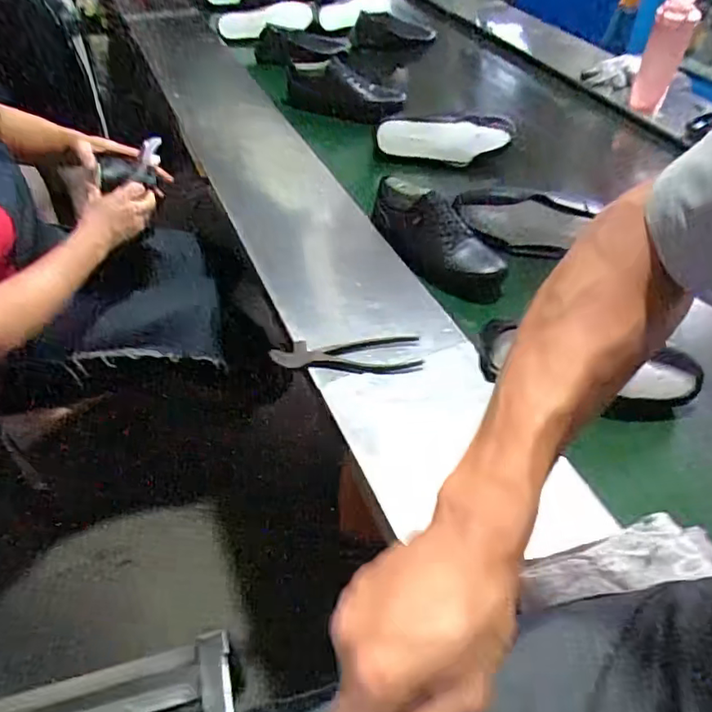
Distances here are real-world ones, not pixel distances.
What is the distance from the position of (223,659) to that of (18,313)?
64.5 centimetres

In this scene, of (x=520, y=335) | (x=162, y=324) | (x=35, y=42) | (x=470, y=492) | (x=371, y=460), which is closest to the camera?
(x=470, y=492)

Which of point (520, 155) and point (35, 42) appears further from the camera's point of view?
point (35, 42)

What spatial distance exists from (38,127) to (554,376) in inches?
44.26

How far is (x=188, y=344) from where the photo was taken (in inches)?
44.02

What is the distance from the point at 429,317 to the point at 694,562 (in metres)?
0.444

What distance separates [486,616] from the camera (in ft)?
0.940

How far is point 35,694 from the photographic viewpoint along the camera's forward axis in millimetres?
910

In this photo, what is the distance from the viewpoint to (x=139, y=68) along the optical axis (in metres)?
2.231

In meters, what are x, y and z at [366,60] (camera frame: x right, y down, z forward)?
(0.030, -0.866, 1.703)

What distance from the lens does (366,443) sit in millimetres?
751

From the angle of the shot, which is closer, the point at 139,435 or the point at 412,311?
the point at 412,311

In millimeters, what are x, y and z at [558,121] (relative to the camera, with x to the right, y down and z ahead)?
(477, -552, 1369)

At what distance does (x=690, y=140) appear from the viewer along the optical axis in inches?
52.88

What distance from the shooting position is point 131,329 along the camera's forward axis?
1069 mm

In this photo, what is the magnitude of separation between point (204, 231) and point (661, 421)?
3.103ft

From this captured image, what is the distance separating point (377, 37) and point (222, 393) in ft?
3.746

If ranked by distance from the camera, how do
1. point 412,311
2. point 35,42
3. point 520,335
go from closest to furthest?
point 520,335 < point 412,311 < point 35,42

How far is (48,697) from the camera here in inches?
35.80

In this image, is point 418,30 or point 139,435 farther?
point 418,30

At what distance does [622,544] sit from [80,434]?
98.2 centimetres

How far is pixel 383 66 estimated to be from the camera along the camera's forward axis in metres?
1.726

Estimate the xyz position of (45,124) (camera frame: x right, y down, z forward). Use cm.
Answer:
(-58.0, -43.2, 108.8)
